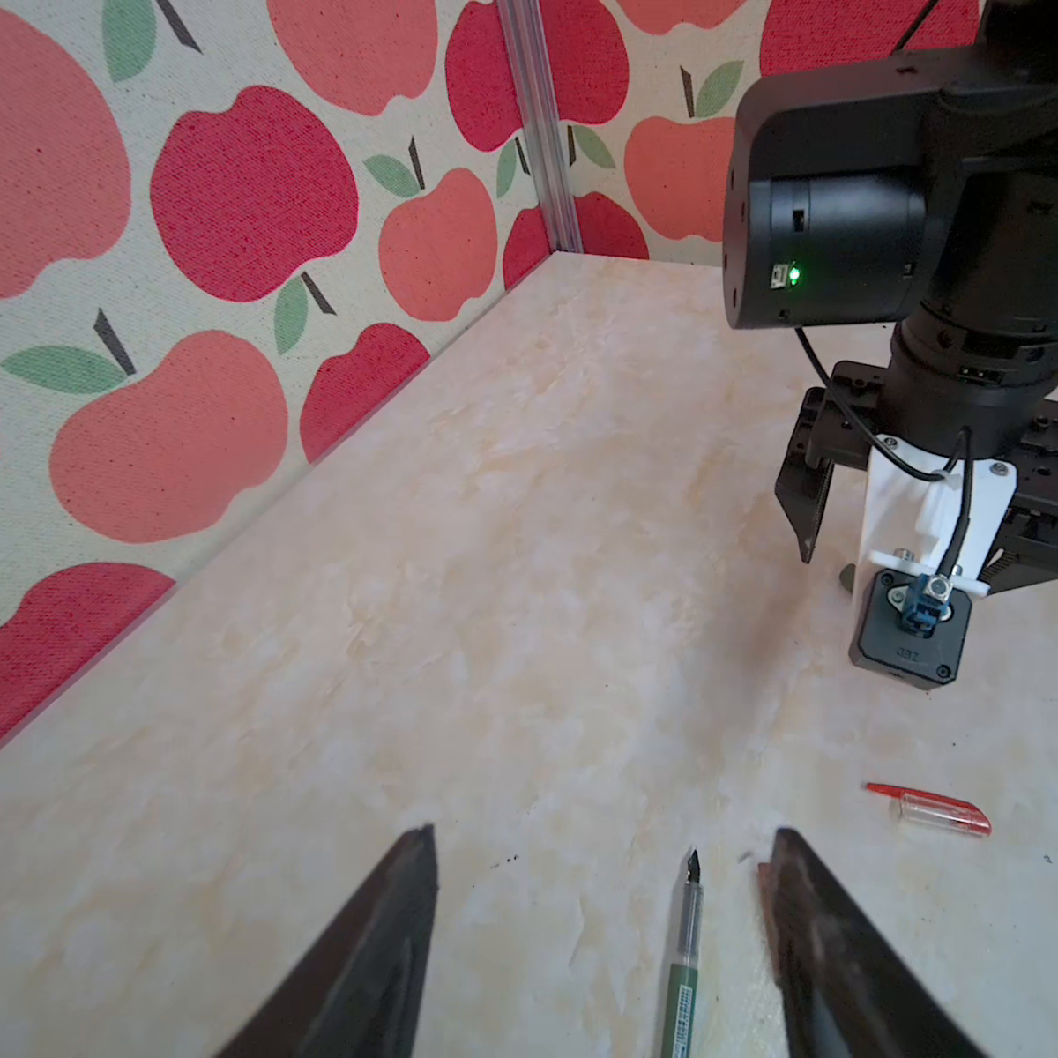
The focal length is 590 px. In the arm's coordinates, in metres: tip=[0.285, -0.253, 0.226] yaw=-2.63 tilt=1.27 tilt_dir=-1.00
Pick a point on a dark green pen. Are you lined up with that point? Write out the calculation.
Dark green pen: pixel (685, 954)
Where the gripper would land if lowered vertically: (704, 1047)
Error right in the image ≈ -0.004 m
Error up in the image ≈ 0.029 m
Image right, in the arm's axes = (cos(yaw), sin(yaw)) = (cos(-2.63), sin(-2.63)) = (-0.872, -0.490)
Image up, in the arm's axes = (-sin(yaw), cos(yaw)) = (0.490, -0.872)
Move = error right × image right + error up × image up = -0.004 × (-0.872, -0.490) + 0.029 × (0.490, -0.872) = (0.018, -0.023) m
Goal = tip + move = (0.285, -0.253) + (0.018, -0.023) = (0.303, -0.276) m
Distance to move = √(0.018² + (-0.023)²) = 0.029 m
Lined up (within 0.02 m)? 0.029 ≥ 0.02, so no
